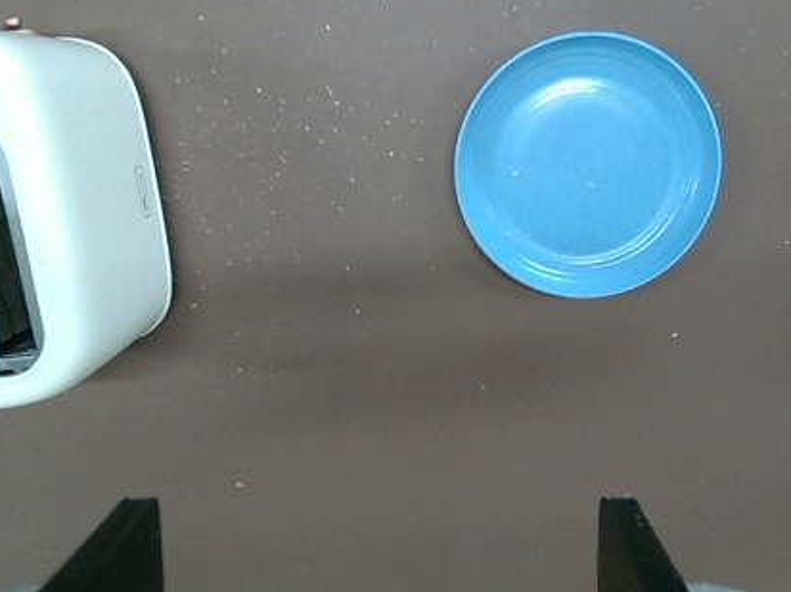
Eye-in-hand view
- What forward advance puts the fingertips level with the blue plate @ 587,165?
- About 16.2 inches
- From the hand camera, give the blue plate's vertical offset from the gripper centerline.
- Up 3.0 inches
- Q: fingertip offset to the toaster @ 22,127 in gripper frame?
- Left 8.5 inches, up 3.9 inches, forward 10.0 inches
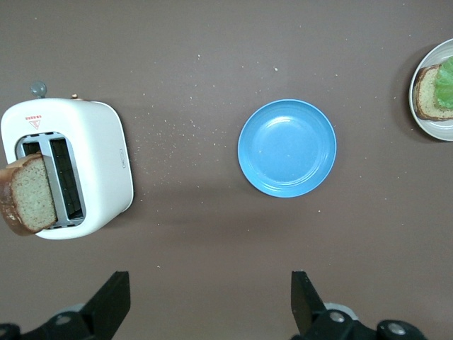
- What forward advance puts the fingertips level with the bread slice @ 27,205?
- About 8.2 inches
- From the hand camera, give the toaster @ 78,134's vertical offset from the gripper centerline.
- Up 3.8 inches
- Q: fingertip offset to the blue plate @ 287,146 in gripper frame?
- Right 5.1 inches, up 3.2 inches, forward 16.2 inches
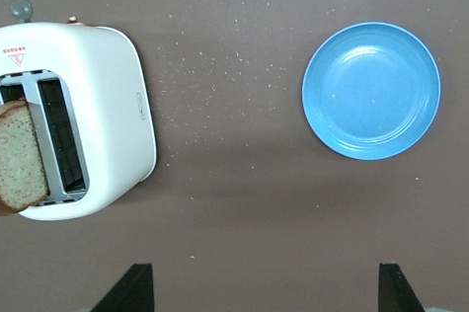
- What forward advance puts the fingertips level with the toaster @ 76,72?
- About 9.9 inches
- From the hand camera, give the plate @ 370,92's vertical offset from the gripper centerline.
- Up 3.0 inches
